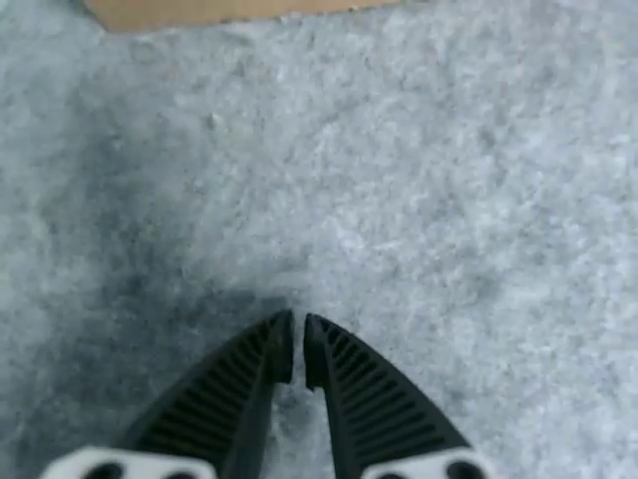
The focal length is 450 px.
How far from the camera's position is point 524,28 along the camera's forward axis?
0.141m

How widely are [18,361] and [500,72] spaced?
176 mm

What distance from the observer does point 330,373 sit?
10.0 centimetres

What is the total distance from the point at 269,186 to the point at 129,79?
62 mm

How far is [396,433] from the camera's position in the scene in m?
0.084

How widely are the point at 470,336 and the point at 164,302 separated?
0.093 metres

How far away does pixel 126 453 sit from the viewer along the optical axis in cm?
7.2

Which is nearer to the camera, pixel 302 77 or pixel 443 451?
pixel 443 451

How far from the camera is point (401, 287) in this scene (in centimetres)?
13.4

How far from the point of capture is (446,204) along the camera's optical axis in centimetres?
13.6

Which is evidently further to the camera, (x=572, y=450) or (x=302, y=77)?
(x=302, y=77)

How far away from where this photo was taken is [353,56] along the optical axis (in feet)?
0.478

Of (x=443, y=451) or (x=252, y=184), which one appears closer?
(x=443, y=451)

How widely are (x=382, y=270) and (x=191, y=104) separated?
0.083 m

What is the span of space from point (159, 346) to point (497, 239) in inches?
4.24

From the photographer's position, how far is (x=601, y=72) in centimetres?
13.7

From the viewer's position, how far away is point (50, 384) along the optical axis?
14.0 centimetres

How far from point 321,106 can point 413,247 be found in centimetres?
5.4

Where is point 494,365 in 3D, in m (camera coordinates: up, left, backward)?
(-0.036, -0.047, -0.129)

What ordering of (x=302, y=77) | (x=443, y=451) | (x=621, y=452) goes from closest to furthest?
1. (x=443, y=451)
2. (x=621, y=452)
3. (x=302, y=77)

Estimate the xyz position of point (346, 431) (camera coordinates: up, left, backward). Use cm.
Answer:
(-3.6, -0.3, -8.5)

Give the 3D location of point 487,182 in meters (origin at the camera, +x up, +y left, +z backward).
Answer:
(0.017, -0.047, -0.136)

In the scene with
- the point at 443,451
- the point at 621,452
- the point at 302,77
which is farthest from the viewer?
the point at 302,77
